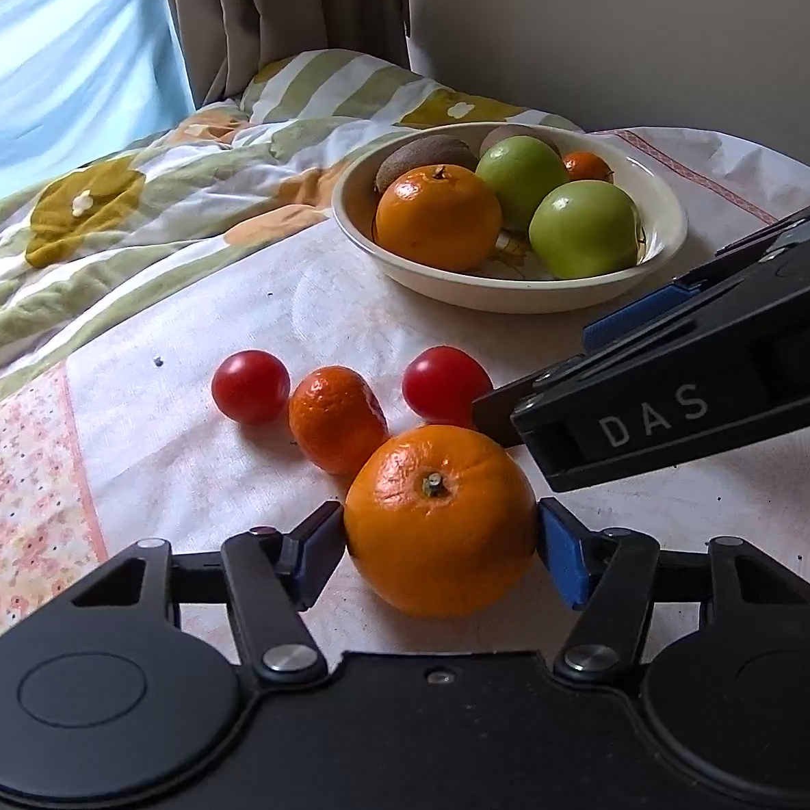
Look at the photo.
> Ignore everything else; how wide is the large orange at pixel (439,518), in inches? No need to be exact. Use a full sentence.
The width of the large orange at pixel (439,518) is 2 inches.
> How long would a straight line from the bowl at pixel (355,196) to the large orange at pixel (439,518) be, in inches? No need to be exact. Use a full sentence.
Between the bowl at pixel (355,196) and the large orange at pixel (439,518), the distance is 8 inches.
